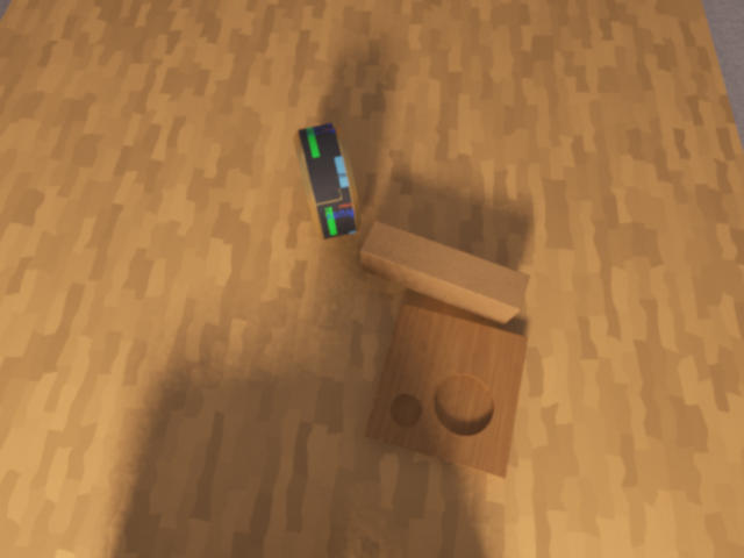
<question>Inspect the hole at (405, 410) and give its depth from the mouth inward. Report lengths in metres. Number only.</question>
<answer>0.005</answer>
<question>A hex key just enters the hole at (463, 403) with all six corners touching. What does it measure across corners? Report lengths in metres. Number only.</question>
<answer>0.043</answer>
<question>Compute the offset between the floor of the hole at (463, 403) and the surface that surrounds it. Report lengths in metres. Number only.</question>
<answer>0.007</answer>
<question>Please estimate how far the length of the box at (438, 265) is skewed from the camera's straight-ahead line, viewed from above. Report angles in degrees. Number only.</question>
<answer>67</answer>
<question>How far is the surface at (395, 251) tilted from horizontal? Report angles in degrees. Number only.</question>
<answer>0</answer>
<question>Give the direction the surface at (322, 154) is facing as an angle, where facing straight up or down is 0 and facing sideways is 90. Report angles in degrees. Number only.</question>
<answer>6</answer>
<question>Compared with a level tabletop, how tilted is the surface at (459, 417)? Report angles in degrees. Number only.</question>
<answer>0</answer>
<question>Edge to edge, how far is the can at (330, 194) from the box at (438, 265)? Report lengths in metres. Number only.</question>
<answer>0.009</answer>
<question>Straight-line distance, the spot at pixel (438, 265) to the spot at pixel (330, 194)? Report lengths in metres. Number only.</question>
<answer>0.093</answer>
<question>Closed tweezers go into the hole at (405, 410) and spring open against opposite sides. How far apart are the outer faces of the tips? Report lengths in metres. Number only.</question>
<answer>0.023</answer>
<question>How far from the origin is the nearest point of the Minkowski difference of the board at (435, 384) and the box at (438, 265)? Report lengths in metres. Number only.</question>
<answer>0.008</answer>
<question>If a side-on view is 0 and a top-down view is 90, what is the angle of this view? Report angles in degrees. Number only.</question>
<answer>70</answer>
